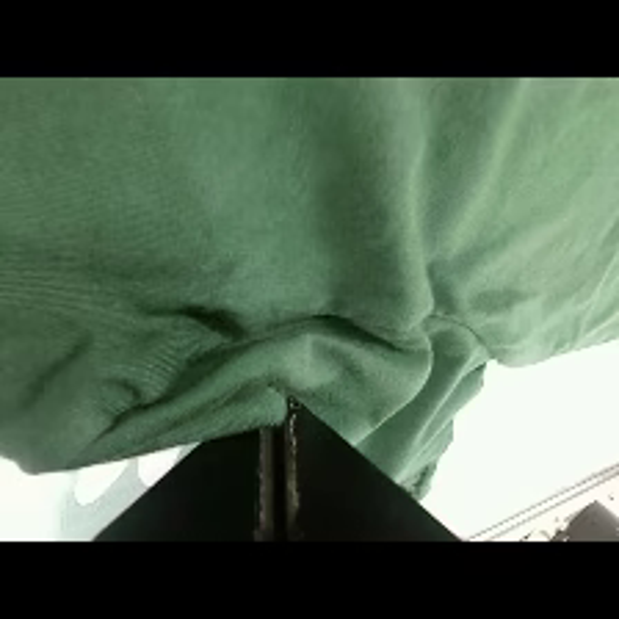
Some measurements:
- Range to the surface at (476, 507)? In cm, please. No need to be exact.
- roughly 42cm
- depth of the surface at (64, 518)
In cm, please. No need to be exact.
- roughly 18cm
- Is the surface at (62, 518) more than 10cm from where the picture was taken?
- yes
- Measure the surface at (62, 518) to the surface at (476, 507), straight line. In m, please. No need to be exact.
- roughly 0.31m
